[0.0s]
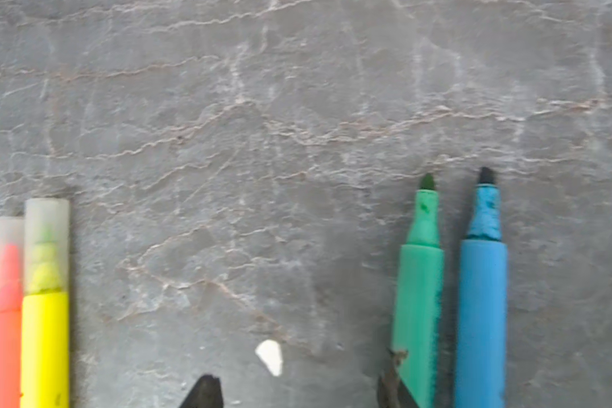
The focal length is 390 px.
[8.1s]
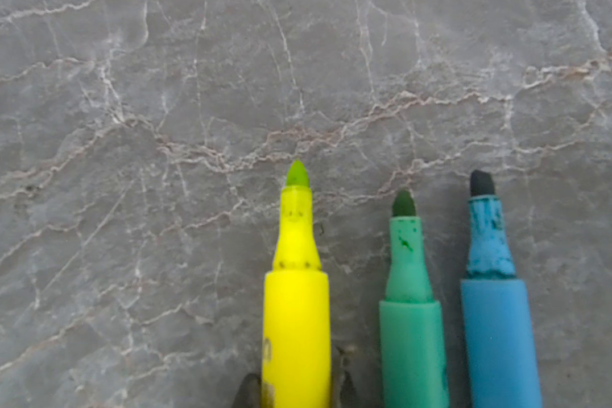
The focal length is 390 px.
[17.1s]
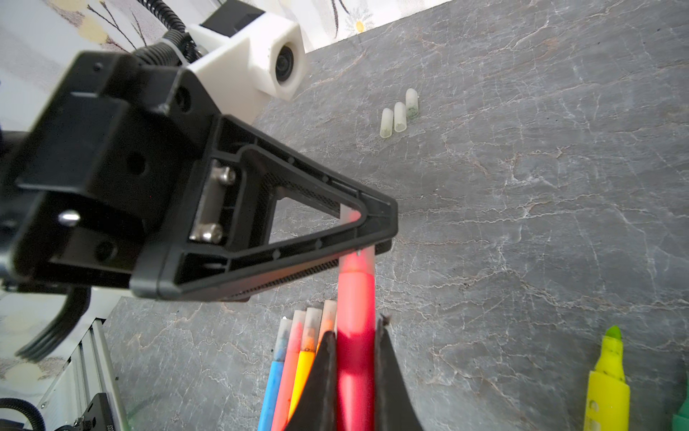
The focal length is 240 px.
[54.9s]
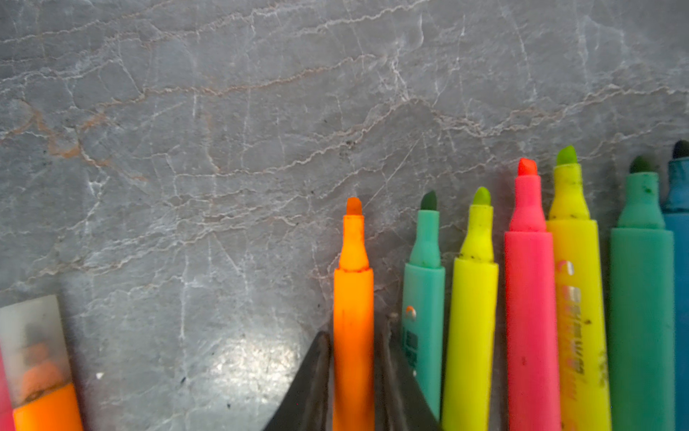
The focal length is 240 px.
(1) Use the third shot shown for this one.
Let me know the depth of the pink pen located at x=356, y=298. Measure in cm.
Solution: 8.8 cm
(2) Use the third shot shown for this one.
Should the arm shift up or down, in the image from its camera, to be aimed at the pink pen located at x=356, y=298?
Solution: up
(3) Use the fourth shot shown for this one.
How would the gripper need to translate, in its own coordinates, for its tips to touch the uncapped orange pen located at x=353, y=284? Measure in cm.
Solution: right by 0.1 cm; up by 2.6 cm; forward by 0.4 cm
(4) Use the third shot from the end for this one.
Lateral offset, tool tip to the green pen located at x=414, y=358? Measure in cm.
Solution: right by 2.8 cm
